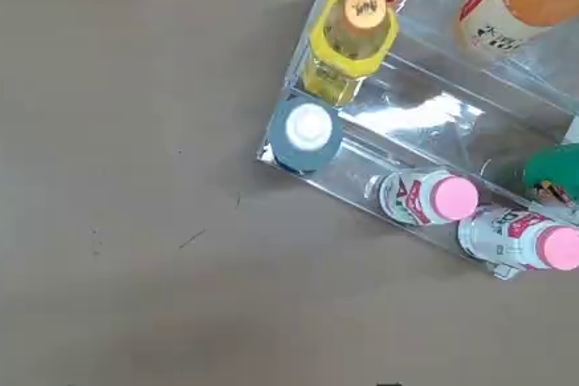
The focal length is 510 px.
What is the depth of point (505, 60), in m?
0.447
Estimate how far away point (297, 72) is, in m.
0.575
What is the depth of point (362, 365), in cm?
67.0
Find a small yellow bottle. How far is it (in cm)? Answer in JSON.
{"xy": [354, 33], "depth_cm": 35.7}
